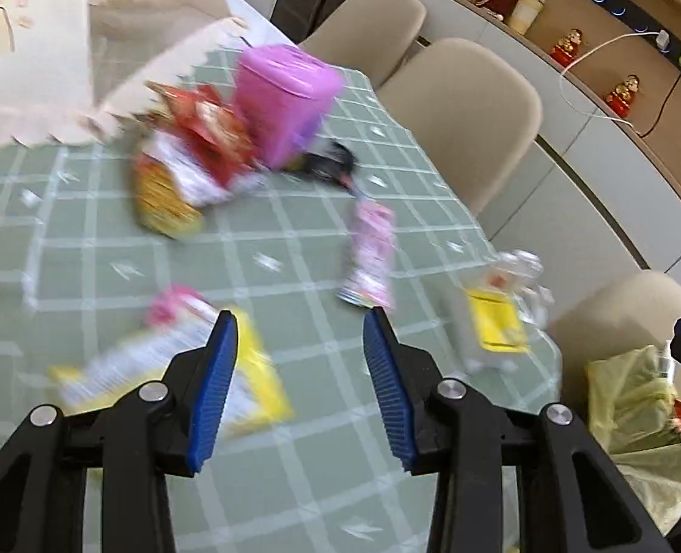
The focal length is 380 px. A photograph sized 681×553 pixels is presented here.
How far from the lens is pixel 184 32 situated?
0.40 m

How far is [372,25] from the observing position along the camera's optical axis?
40.27 inches

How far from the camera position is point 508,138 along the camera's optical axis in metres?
0.76

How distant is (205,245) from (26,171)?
0.536 feet

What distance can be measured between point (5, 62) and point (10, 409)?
288 millimetres

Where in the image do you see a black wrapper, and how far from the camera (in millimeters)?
(330, 162), 336 millimeters

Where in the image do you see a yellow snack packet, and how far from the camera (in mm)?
[258,380], 199 mm

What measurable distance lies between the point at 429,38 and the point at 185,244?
1151 mm

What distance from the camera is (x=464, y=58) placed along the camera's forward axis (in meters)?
0.79

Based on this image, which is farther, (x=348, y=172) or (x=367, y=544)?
(x=348, y=172)

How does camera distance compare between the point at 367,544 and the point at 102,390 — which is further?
the point at 367,544

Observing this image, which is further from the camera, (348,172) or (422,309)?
(348,172)

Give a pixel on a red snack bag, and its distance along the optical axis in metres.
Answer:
(205,128), 0.228 metres

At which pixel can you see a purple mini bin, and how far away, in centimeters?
[284, 110], 27.2 centimeters

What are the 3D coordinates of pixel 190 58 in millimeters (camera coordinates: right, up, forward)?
(-182, 267, 381)

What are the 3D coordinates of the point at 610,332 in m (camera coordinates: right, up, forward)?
(0.373, -0.088, 0.417)

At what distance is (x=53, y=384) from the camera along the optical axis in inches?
6.00

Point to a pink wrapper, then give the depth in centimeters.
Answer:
(373,256), 29.6 centimeters

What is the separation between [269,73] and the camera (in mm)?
256

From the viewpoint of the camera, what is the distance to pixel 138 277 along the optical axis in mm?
213

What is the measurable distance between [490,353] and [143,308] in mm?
247

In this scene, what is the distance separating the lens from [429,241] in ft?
1.17
